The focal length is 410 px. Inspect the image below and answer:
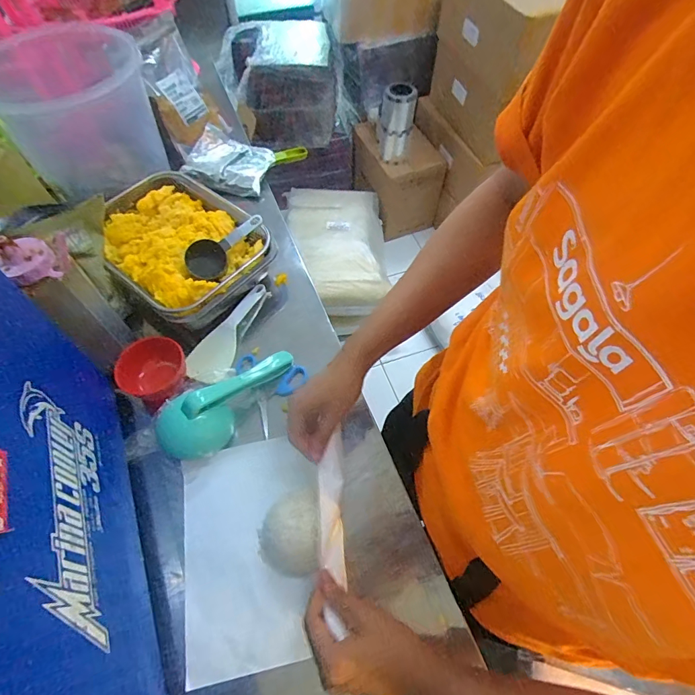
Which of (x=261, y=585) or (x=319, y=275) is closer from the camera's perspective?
(x=261, y=585)

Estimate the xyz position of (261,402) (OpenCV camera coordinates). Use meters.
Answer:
(-0.126, 0.081, 0.598)

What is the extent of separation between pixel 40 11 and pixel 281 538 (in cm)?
123.2

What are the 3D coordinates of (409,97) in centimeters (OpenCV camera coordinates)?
(22.9, -91.8, 149.5)

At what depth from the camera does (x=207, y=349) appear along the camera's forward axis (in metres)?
0.64

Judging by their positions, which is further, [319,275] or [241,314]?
[319,275]

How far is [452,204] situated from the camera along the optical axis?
73.64 inches

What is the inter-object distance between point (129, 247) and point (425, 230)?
1.57 meters

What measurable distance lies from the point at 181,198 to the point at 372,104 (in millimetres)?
1338

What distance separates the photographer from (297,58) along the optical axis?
5.637ft

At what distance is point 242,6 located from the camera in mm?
2192

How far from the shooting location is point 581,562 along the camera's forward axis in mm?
219

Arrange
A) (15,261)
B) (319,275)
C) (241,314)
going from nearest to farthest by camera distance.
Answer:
(15,261) → (241,314) → (319,275)

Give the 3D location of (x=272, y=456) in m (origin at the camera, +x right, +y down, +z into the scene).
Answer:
(-0.102, 0.148, 0.552)

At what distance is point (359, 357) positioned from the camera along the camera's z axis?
483 millimetres

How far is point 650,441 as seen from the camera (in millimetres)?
163

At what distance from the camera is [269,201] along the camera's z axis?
0.84m

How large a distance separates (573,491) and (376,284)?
137.7cm

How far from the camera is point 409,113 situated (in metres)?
1.55

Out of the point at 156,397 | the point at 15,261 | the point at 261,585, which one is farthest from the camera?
the point at 156,397

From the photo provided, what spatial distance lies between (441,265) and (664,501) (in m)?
0.34

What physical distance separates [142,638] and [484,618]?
41.0 cm

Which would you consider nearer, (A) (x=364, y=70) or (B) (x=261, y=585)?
(B) (x=261, y=585)
